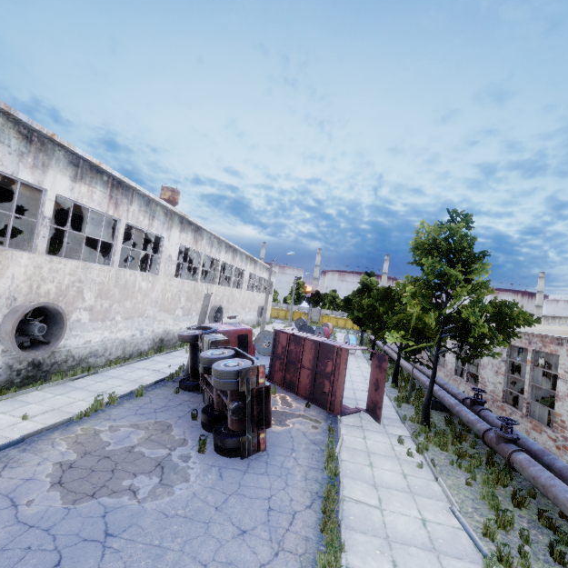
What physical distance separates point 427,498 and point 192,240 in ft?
70.2

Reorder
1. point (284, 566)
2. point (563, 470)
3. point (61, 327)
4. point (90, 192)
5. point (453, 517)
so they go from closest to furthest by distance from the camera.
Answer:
point (284, 566) < point (453, 517) < point (563, 470) < point (61, 327) < point (90, 192)

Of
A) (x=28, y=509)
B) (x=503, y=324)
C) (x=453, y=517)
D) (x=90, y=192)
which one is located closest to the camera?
(x=28, y=509)

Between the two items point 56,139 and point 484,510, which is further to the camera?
point 56,139

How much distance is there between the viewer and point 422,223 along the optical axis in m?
13.9

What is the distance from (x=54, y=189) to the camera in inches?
475

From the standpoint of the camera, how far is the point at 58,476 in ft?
23.1

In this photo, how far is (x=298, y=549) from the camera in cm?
588

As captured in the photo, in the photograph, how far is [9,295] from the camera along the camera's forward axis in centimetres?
1093

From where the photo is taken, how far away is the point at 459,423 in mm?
14273

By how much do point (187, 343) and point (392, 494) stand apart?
18.9 metres

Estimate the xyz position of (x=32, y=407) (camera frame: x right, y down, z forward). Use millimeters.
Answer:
(-8795, 4336, 10237)

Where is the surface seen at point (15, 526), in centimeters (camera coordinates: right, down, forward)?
(-509, 462, 556)

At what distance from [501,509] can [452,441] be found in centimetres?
474

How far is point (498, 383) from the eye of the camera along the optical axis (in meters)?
15.9

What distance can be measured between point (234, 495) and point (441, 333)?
34.5 ft

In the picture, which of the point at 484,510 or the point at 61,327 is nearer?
the point at 484,510

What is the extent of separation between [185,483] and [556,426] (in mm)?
14123

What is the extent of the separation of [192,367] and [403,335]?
10.2 meters

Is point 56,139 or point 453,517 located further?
point 56,139

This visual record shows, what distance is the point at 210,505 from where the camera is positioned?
6.75 metres

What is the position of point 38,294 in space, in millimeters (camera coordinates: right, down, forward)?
(-10028, 461, 11985)

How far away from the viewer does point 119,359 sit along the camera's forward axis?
54.1ft
